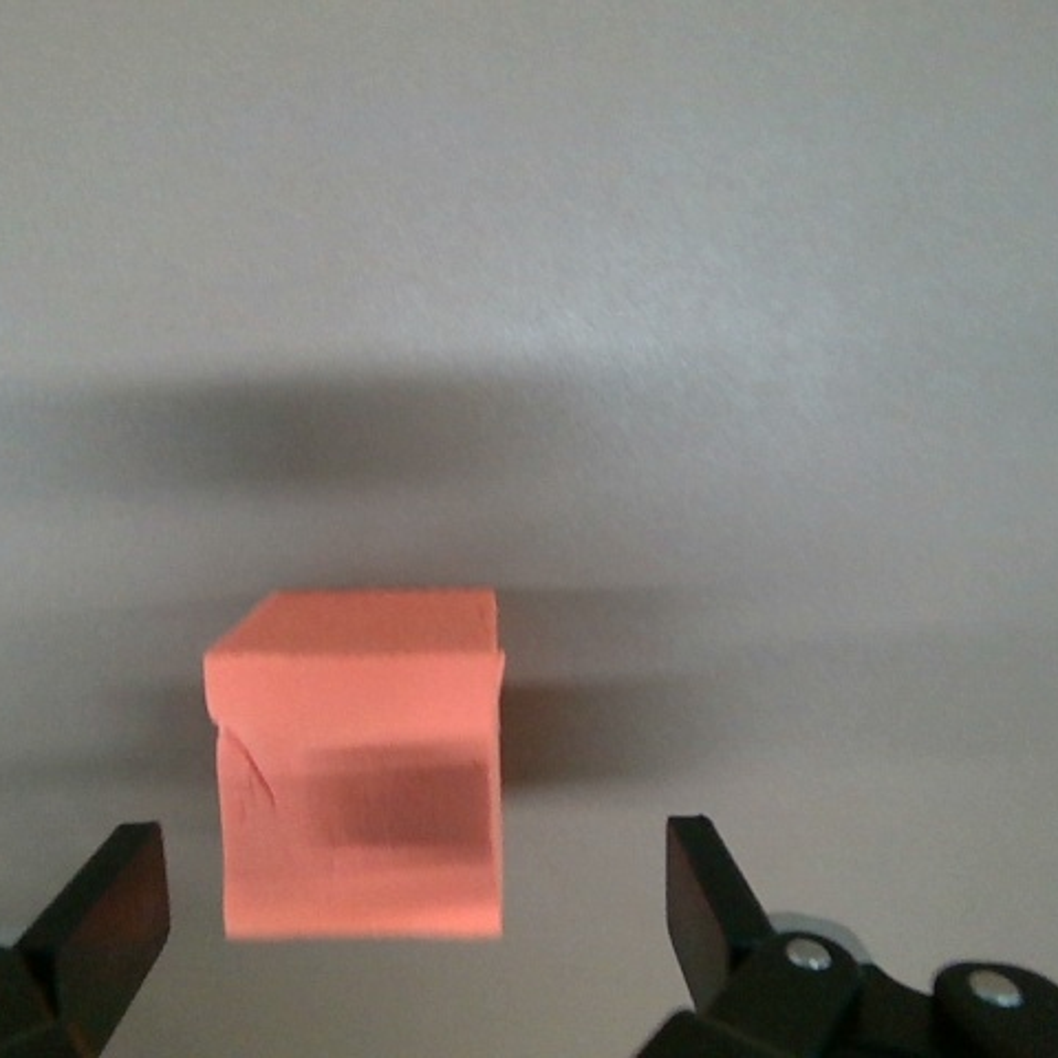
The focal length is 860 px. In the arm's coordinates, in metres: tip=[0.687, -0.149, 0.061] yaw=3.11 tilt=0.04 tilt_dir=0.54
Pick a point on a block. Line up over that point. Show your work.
Block: at (353, 699)
Spot straight below the gripper: (425, 807)
Error right in the image ≈ -0.015 m
Error up in the image ≈ 0.024 m
Image right, in the arm's axes = (cos(yaw), sin(yaw)) = (cos(3.11), sin(3.11)) = (-1.000, 0.032)
Image up, in the arm's axes = (-sin(yaw), cos(yaw)) = (-0.032, -1.000)
Move = error right × image right + error up × image up = -0.015 × (-1.000, 0.032) + 0.024 × (-0.032, -1.000) = (0.014, -0.024) m
Goal = tip + move = (0.687, -0.149) + (0.014, -0.024) = (0.701, -0.173) m
Length of the move = √(0.014² + (-0.024)²) = 0.028 m
Lined up before the move (within 0.02 m)? 0.028 ≥ 0.02, so no
